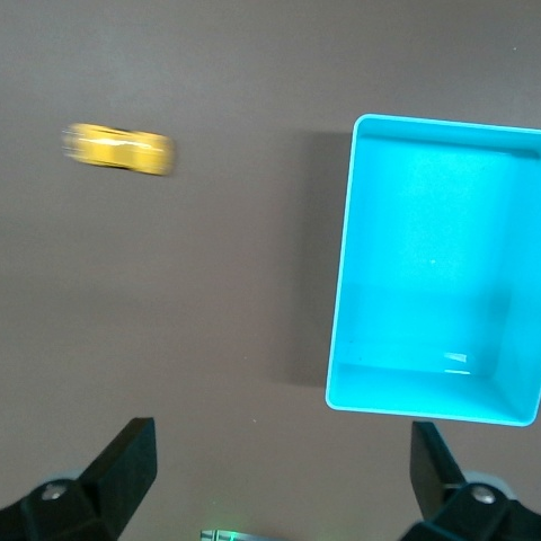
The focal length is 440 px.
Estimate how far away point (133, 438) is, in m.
0.13
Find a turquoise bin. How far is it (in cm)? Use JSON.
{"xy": [464, 213], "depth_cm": 54.8}
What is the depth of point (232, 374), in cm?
60.2
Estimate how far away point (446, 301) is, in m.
0.57
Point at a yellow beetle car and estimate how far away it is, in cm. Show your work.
Pixel: (89, 143)
Endpoints: (63, 139), (171, 157)
Span in pixels = sqrt((171 - 63)^2 + (157 - 139)^2) = 109 px
True span ≈ 13.7 cm
Distance = focal length * true span / span in pixels = 440 * 13.7 / 109 = 55.3 cm
